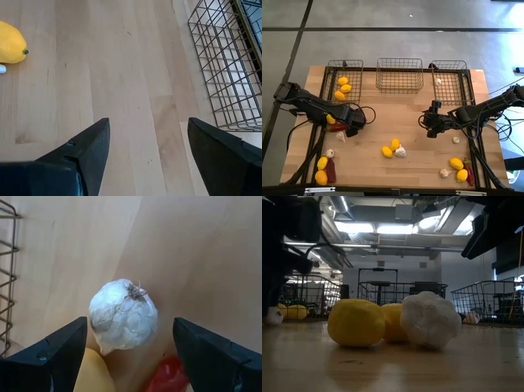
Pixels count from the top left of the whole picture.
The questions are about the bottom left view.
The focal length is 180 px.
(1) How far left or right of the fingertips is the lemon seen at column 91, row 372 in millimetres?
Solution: left 23mm
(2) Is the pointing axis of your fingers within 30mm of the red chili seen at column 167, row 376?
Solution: nope
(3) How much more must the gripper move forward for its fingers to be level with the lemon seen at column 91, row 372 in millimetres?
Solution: 11mm
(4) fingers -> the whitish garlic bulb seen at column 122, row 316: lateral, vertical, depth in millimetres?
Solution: left 2mm, up 6mm, back 0mm
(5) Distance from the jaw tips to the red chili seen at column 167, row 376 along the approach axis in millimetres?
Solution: 9mm
